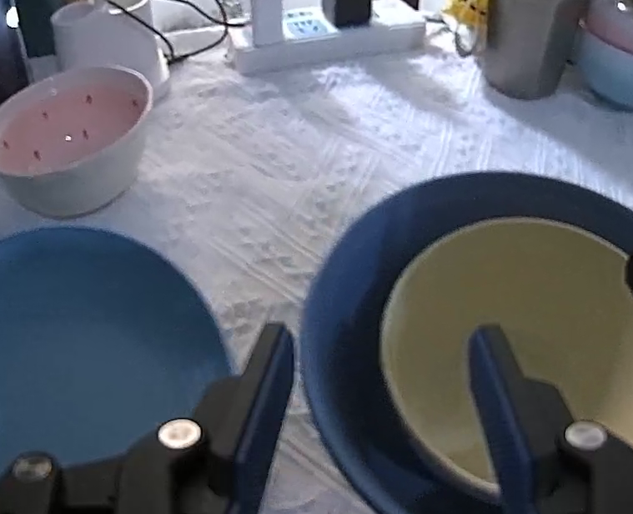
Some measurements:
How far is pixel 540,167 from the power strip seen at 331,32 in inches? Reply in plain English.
They're about 8.7 in apart.
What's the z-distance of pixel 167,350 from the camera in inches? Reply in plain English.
Maybe 8.8 in.
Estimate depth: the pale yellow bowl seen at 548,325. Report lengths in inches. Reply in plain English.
Estimated at 8.2 in.
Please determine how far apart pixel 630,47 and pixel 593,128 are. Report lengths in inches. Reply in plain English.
The distance is about 3.0 in.
